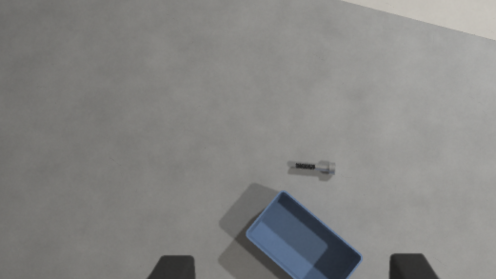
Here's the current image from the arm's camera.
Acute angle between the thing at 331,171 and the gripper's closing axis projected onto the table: 6 deg
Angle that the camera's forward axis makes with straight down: 14 deg
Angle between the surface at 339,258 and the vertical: 90 deg
